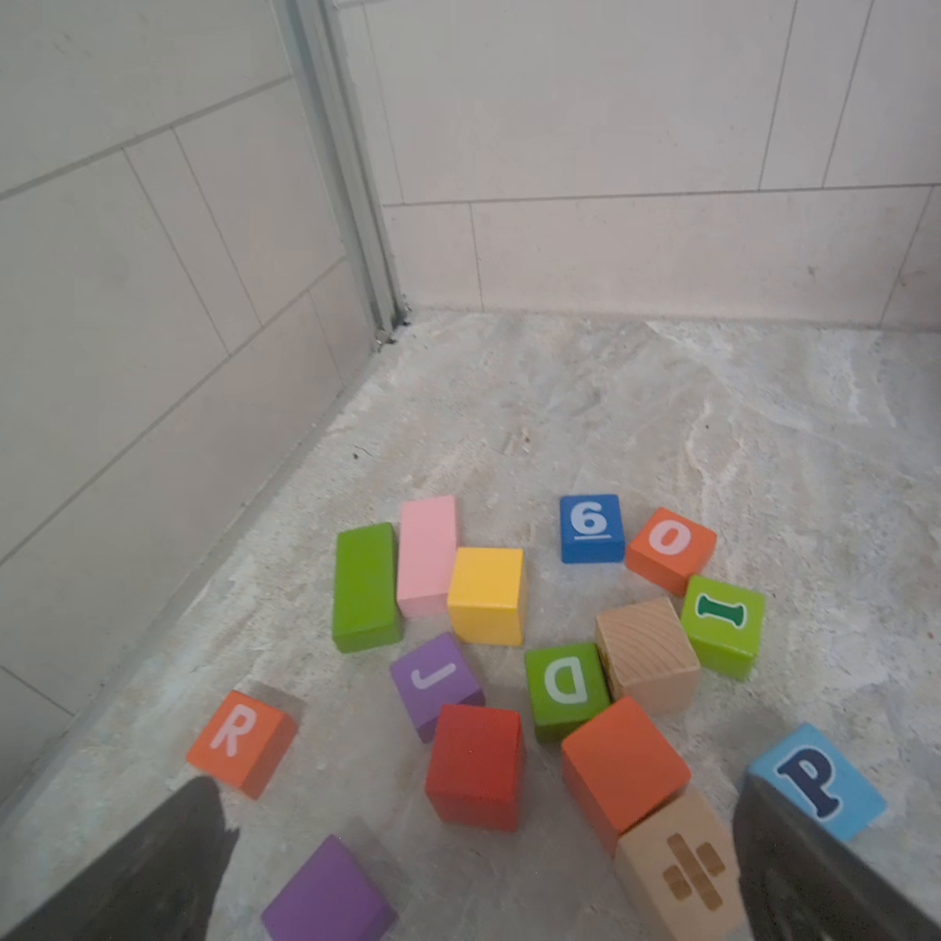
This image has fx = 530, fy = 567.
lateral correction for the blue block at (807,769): right
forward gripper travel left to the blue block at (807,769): 2in
